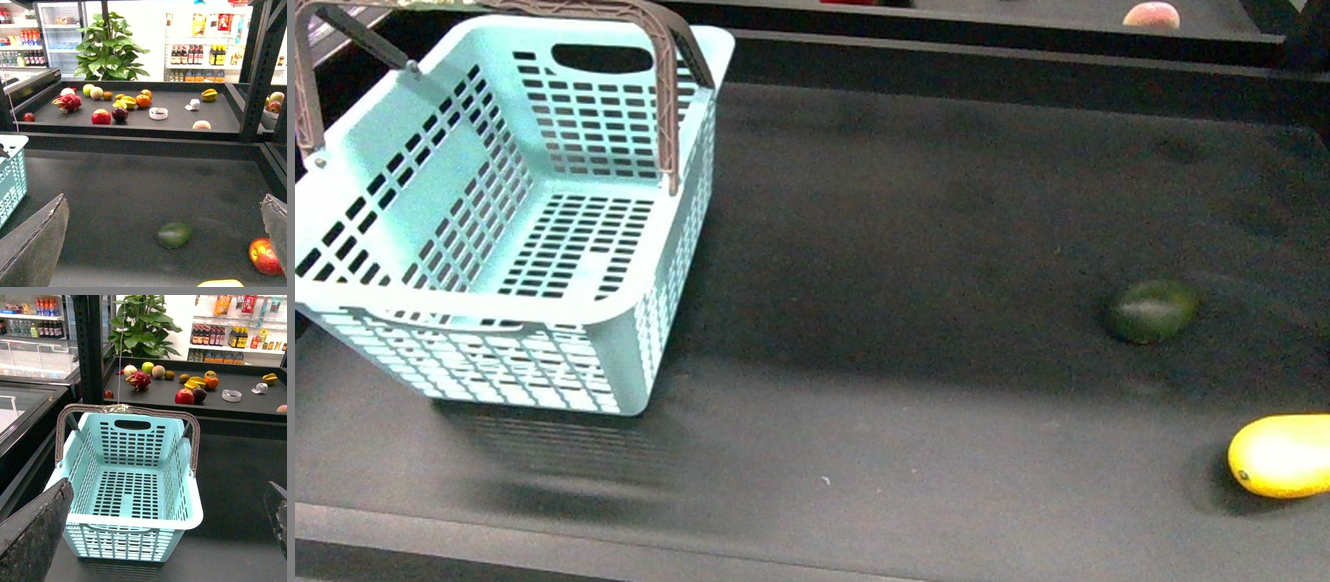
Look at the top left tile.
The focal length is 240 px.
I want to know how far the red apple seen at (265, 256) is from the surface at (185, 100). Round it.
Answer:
About 112 centimetres
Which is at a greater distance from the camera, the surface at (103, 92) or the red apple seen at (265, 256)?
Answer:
The surface at (103, 92)
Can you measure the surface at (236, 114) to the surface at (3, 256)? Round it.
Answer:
About 134 centimetres
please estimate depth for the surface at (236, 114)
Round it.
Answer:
About 128 centimetres
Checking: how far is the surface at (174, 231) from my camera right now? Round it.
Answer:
About 57 centimetres
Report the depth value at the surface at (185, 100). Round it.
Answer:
About 151 centimetres
